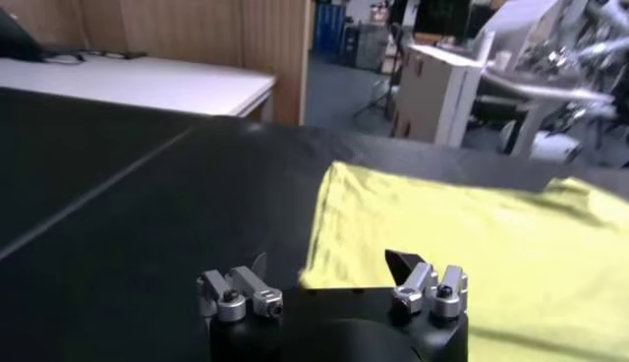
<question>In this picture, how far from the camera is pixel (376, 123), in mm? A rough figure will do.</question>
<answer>3303 mm</answer>
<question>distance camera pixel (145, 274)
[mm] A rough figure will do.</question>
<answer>302 mm</answer>
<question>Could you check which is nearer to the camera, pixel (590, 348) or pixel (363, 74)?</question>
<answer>Pixel (590, 348)</answer>
